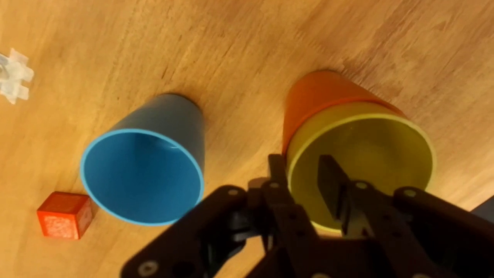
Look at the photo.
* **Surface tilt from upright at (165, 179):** 6°
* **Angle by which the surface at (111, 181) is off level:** 82°
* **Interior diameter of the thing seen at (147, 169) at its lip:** 2.8 in
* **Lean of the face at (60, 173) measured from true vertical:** 90°
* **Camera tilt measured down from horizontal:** 59°
